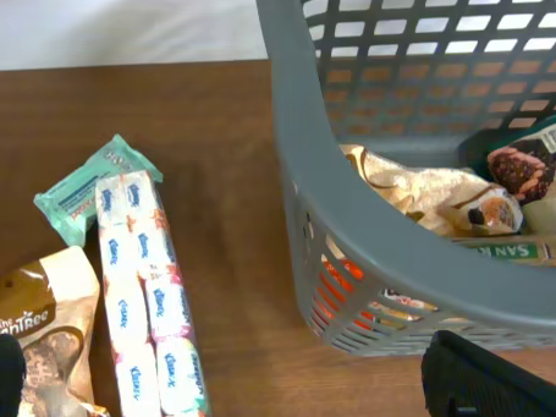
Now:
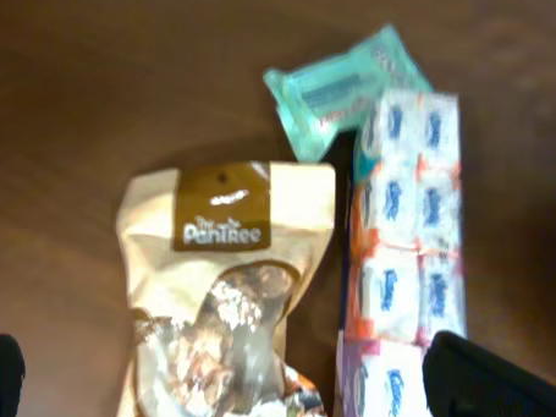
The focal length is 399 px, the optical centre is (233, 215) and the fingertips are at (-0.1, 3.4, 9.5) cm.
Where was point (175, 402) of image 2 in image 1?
out of view
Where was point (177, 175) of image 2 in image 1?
out of view
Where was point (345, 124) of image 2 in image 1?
[91, 211]
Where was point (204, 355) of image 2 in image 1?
out of view
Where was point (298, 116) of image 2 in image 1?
[60, 219]
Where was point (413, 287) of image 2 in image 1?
[140, 304]
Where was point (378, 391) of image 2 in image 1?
[125, 386]
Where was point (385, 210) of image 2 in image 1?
[109, 260]
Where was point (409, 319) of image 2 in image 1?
[141, 327]
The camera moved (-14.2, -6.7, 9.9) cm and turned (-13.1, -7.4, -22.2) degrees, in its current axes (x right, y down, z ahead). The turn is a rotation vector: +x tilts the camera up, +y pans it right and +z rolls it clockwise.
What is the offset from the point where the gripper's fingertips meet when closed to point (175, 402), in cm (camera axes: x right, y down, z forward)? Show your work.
In image 1: out of view, so can't triangulate
Depth ≈ 24.9 cm
Right of the camera ≈ -3.7 cm
Down from the camera ≈ 11.8 cm
From the fingertips = (right, down, depth) - fingertips = (-3.7, 11.8, 24.9) - (-0.1, 3.4, 9.5) = (-3.6, 8.4, 15.4) cm
Between the fingers? no
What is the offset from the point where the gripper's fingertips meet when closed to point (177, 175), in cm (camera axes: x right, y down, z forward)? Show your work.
In image 1: out of view, so can't triangulate
Depth ≈ 28.8 cm
Right of the camera = (x - centre x) · depth / focal length = (177 - 233) · 28.8 / 399 = -4.0 cm
Down from the camera = (y - centre y) · depth / focal length = (175 - 215) · 28.8 / 399 = -2.9 cm
From the fingertips = (right, down, depth) - fingertips = (-4.0, -2.9, 28.8) - (-0.1, 3.4, 9.5) = (-3.9, -6.3, 19.3) cm
Between the fingers? no
